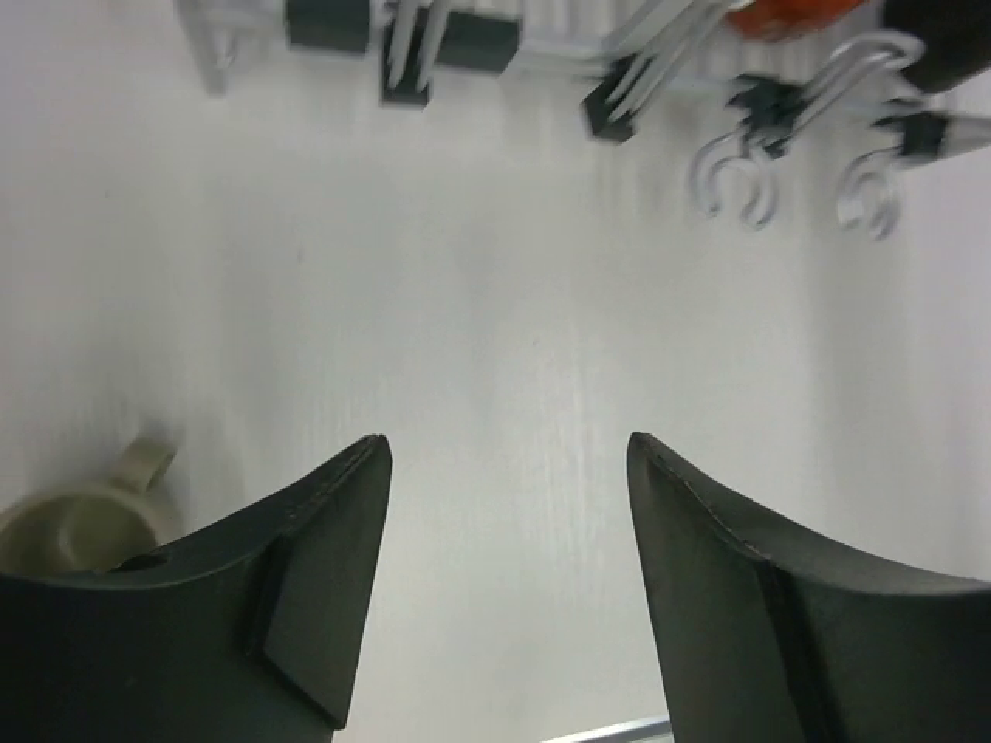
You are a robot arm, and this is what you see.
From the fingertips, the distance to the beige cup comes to 8.8 inches.
